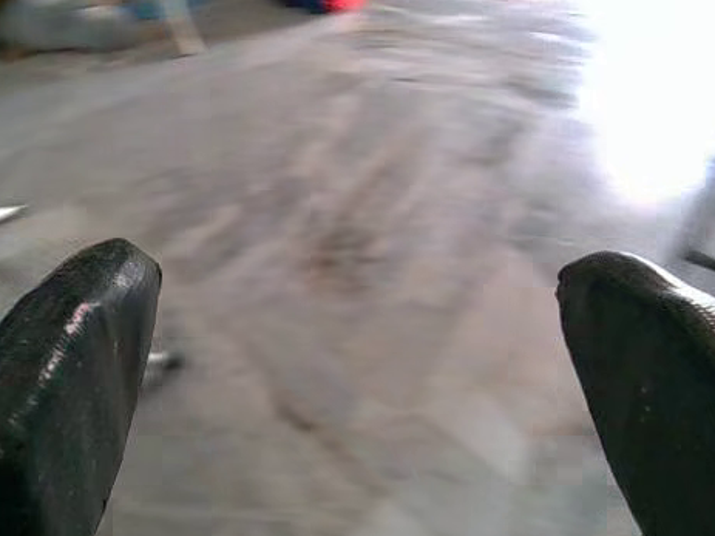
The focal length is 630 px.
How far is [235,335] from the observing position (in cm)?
99.4

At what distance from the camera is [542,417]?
0.911 metres

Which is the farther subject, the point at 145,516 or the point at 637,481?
the point at 145,516

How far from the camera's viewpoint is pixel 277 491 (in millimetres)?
837

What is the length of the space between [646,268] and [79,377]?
75 millimetres

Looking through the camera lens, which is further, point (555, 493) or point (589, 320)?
point (555, 493)

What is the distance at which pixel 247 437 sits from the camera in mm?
880

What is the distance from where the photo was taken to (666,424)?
0.077 metres

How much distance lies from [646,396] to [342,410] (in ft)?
2.801

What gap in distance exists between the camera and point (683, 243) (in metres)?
1.146

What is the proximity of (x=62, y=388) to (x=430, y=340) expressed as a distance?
0.947m

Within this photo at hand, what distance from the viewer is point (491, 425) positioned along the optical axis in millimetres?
902

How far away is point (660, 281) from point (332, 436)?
83.7 centimetres

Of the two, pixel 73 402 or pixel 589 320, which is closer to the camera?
pixel 73 402

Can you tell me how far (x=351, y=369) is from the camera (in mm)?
953

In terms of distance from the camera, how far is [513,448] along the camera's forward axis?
883 mm

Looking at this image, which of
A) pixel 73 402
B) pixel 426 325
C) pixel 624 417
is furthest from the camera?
pixel 426 325

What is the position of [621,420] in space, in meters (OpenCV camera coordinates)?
(0.035, 0.021, 0.088)

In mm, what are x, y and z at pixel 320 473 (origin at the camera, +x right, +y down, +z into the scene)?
(-52, 278, 853)

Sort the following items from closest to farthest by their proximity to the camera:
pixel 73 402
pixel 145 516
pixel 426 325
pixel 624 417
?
pixel 73 402, pixel 624 417, pixel 145 516, pixel 426 325

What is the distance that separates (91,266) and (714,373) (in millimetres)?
76

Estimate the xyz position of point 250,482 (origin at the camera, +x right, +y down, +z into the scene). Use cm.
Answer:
(-14.5, 29.0, 84.4)

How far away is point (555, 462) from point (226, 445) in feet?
1.476
